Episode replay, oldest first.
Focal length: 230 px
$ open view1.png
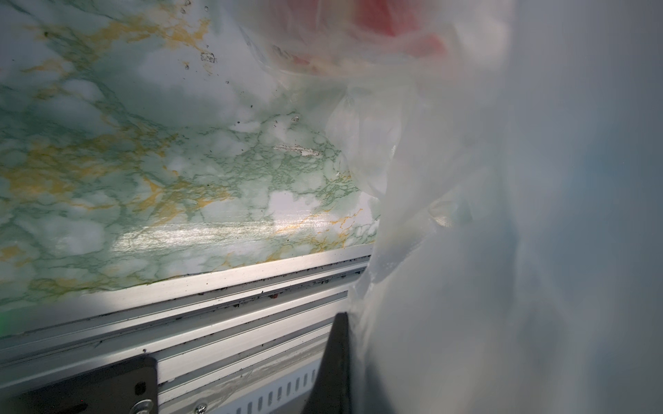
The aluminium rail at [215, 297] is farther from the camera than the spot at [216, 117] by 3.2 cm.
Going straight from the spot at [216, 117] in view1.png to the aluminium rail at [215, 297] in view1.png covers 14.7 cm.
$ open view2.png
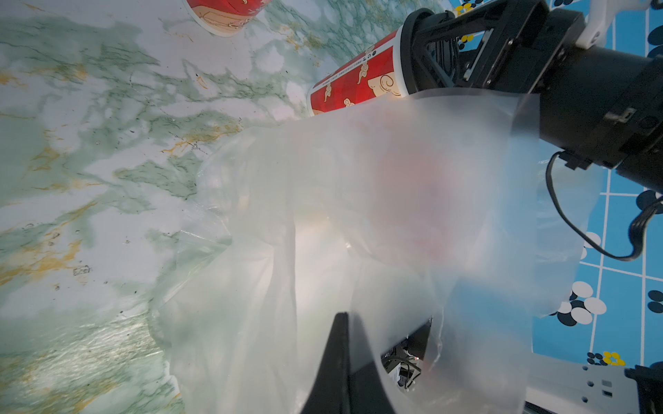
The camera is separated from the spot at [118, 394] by 20.0 cm.
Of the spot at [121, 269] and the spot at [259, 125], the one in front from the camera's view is the spot at [121, 269].
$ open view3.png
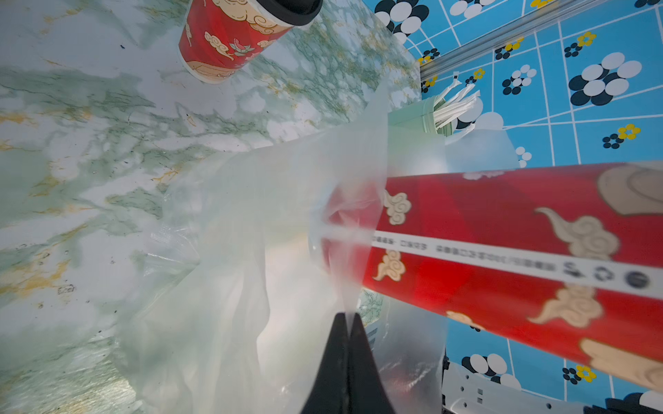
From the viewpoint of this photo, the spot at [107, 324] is 21.2 cm away.
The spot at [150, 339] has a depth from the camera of 23.2 cm.
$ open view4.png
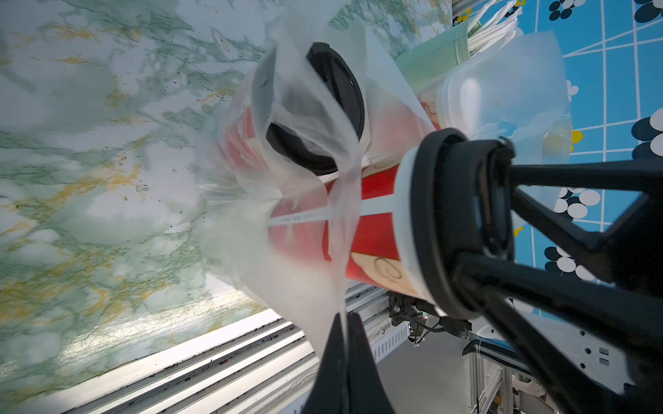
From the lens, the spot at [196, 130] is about 26.5 cm away.
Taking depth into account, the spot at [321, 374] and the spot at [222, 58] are 33.0 cm apart.
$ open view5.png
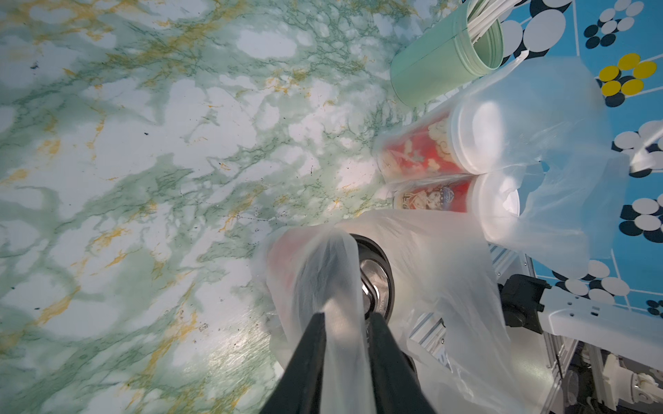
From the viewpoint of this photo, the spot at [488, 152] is 27.9 cm away.
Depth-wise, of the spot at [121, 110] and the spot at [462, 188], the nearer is the spot at [121, 110].
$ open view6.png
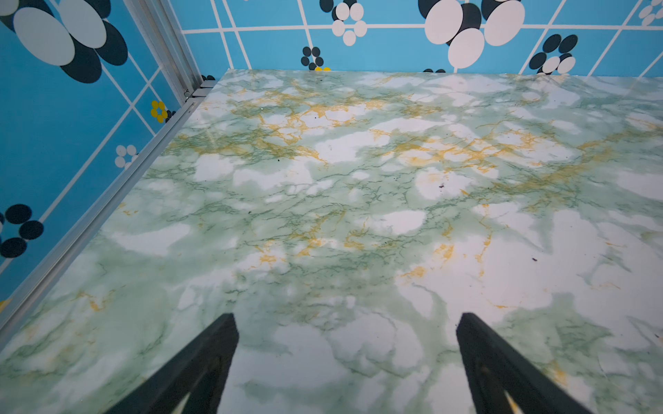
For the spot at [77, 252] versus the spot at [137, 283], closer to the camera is the spot at [137, 283].
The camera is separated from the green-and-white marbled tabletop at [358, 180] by 24.3 cm.
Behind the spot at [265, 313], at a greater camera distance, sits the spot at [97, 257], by 2.7 cm.
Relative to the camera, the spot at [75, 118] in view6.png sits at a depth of 24.2 cm.
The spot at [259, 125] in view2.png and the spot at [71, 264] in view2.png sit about 19.7 cm from each other.
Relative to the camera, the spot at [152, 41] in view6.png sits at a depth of 33.1 cm.
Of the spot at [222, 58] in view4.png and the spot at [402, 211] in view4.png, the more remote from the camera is the spot at [222, 58] in view4.png.
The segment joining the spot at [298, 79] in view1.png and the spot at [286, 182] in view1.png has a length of 8.7 cm.
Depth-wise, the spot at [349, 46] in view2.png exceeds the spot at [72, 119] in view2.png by 20.5 cm.
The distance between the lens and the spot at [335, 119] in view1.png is 23.4 cm.
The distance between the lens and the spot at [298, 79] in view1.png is 20.6 cm.
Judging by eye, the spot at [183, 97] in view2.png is 22.6 cm from the camera.
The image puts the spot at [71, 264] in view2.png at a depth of 17.9 cm.
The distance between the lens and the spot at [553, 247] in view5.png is 23.0 cm.
